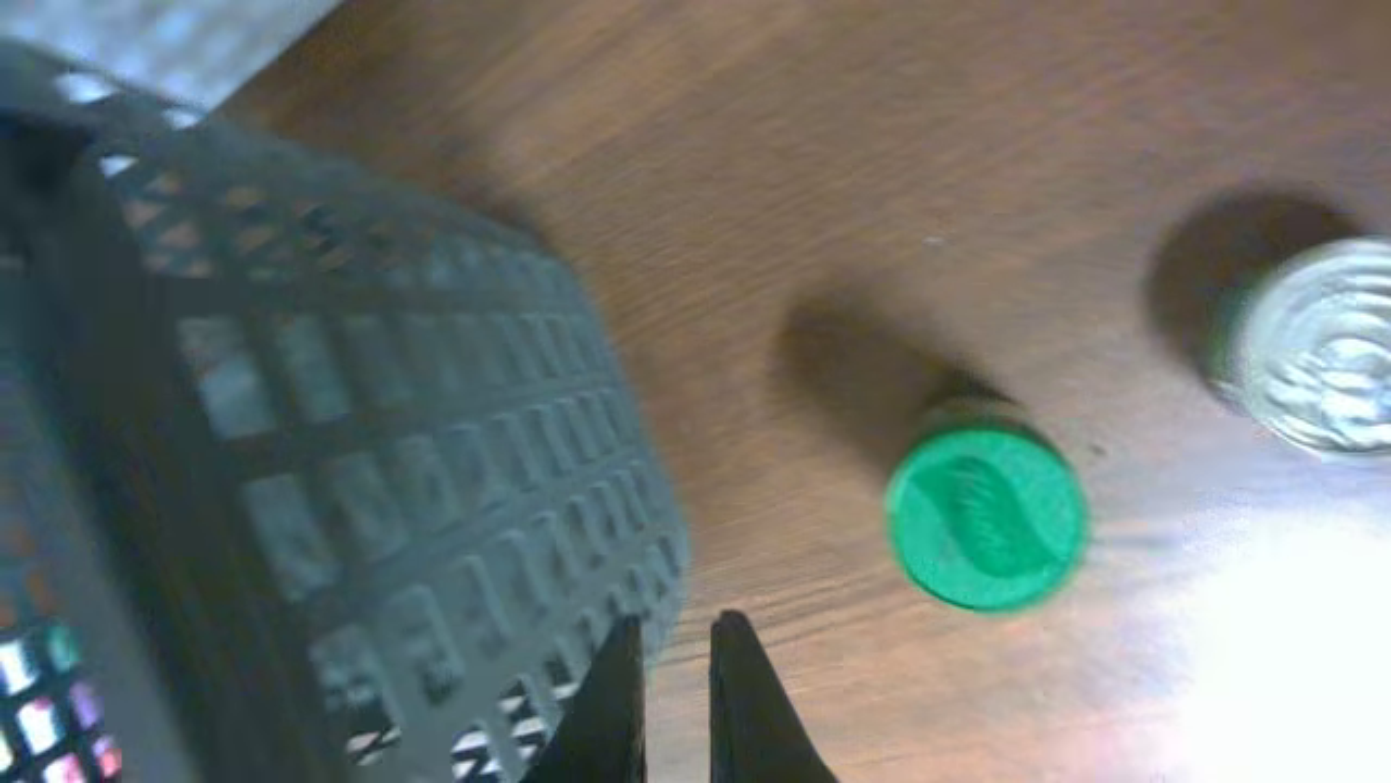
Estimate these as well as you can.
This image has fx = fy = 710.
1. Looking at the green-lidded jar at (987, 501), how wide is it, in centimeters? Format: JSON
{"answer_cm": 6.5}
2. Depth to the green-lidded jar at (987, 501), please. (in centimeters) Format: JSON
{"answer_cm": 24.0}
